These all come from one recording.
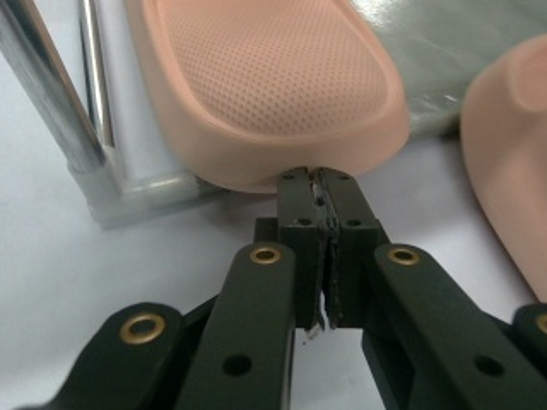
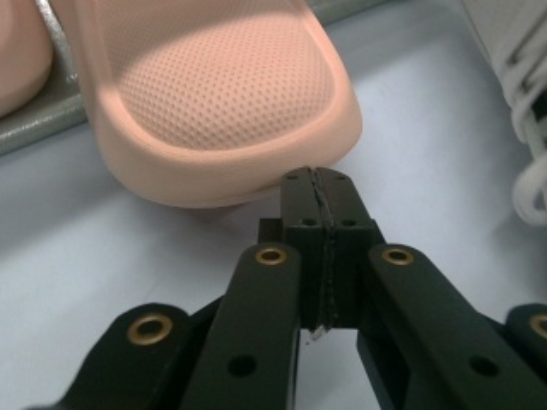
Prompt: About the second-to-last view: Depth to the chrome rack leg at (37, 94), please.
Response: 86 millimeters

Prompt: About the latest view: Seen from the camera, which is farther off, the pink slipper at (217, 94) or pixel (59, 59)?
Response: Pixel (59, 59)

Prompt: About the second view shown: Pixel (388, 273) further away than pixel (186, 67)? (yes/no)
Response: No

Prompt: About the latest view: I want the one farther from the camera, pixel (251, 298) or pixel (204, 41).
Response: Pixel (204, 41)

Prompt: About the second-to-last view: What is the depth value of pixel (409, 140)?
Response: 156 millimeters

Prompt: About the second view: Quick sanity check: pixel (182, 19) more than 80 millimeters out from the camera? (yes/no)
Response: Yes

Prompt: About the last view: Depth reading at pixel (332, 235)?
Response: 80 millimeters

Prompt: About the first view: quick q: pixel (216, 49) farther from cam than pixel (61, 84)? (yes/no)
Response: Yes

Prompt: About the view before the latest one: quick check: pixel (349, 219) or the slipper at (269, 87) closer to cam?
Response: Pixel (349, 219)

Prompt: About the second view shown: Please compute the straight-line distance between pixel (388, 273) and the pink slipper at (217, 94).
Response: 76 millimeters

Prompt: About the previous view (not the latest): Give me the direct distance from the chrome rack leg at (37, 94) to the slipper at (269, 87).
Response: 60 millimeters

